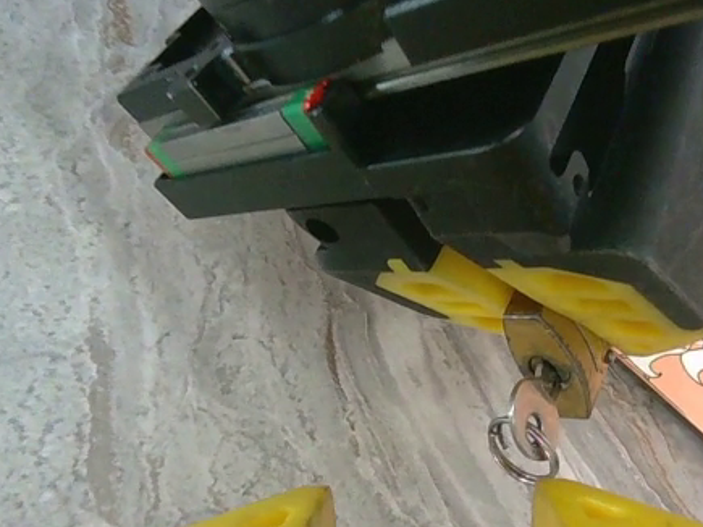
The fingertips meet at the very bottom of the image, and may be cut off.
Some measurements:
Question: What direction, left or right, puts the gripper in line with the small brass padlock seen at (559,359)?
Options: right | left
Answer: right

Question: Up or down, and how much, to bring the fingers in line with the small brass padlock seen at (559,359) in the wrist camera picture?
Answer: 0.009 m up

Question: How far in the gripper's pointing direction does the small brass padlock seen at (559,359) lie beyond the fingertips?
Answer: 0.027 m

